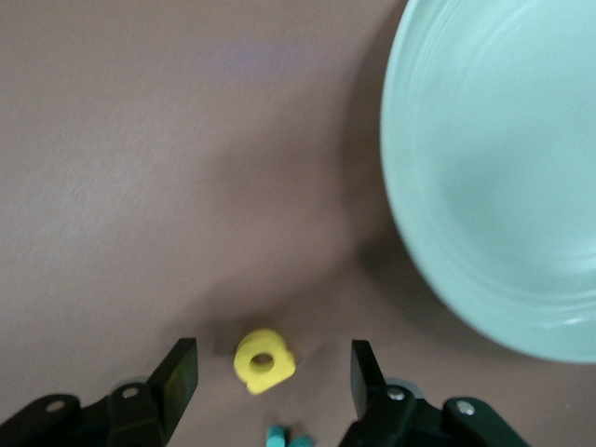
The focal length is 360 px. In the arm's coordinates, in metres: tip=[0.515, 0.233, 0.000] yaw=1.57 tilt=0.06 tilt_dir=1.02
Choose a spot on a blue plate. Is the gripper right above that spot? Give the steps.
Blue plate: pixel (489, 114)
Where the gripper would land: (276, 355)
Error right in the picture ≈ 0.093 m
Error up in the picture ≈ 0.106 m
Picture right, in the arm's axes = (cos(yaw), sin(yaw)) = (cos(1.57), sin(1.57)) = (0.001, 1.000)
Picture up, in the arm's axes = (-sin(yaw), cos(yaw)) = (-1.000, 0.001)
Move = error right × picture right + error up × picture up = 0.093 × (0.001, 1.000) + 0.106 × (-1.000, 0.001) = (-0.106, 0.093) m
New position = tip + move = (0.515, 0.233) + (-0.106, 0.093) = (0.409, 0.326) m
Distance to move = √((-0.106)² + 0.093²) = 0.141 m
Lined up (within 0.02 m)? 0.141 ≥ 0.02, so no
